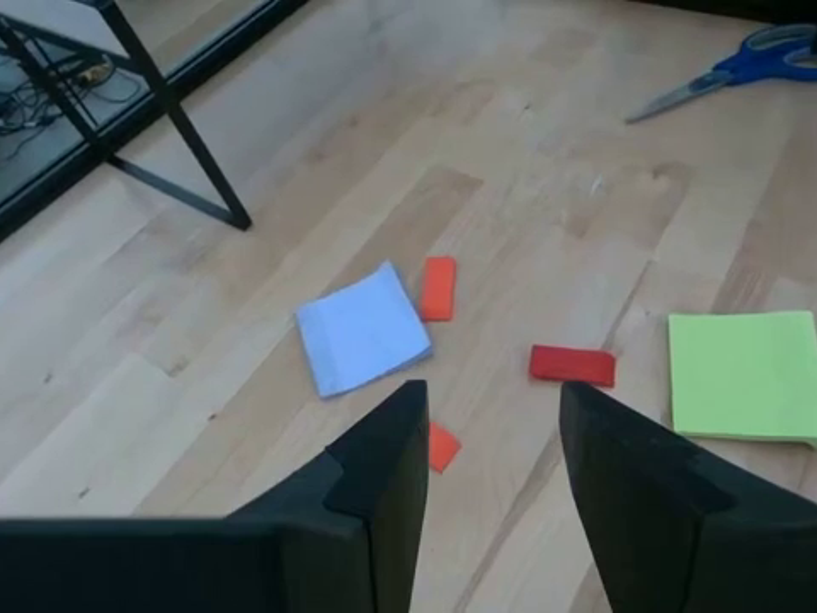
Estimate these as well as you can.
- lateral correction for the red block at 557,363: 2 inches to the right
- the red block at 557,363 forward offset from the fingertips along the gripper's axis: 8 inches
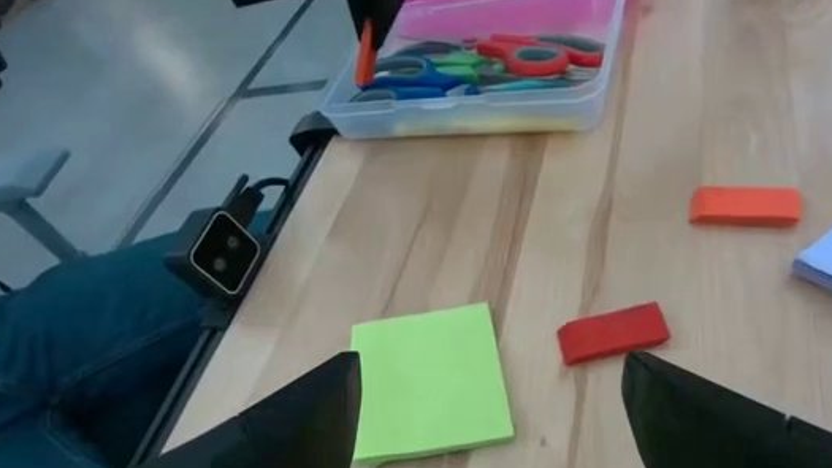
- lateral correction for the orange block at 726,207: 5 inches to the right
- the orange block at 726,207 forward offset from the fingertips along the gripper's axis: 7 inches
